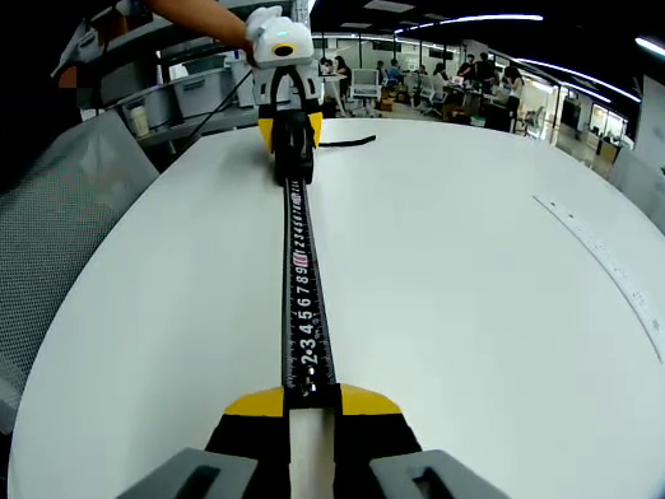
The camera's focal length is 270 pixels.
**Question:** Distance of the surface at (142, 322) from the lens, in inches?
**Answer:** 6.0in

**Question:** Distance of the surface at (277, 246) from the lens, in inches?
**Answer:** 8.6in

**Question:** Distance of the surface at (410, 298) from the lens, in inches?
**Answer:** 6.8in

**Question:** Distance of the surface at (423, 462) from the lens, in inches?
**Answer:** 1.9in

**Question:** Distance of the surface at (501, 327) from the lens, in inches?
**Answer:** 5.9in

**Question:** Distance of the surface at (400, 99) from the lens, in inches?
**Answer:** 191.5in

